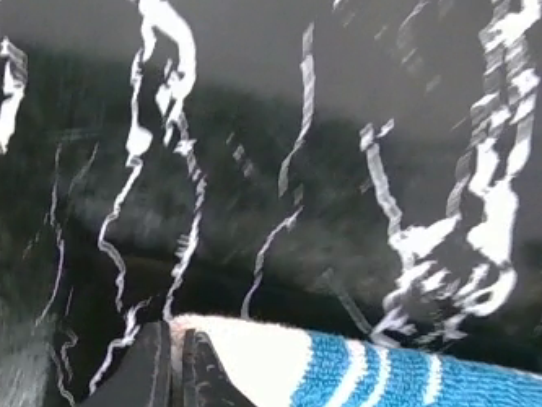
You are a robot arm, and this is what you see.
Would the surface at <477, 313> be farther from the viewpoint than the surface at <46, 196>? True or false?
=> True
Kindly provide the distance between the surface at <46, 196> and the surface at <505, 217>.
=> 171 mm
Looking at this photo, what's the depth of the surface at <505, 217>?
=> 256 mm
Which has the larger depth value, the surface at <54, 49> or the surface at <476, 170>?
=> The surface at <476, 170>
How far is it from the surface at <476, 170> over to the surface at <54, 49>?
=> 156 mm
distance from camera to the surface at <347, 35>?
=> 222 mm
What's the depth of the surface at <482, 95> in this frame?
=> 247 mm
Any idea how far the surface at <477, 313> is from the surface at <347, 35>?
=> 117 mm
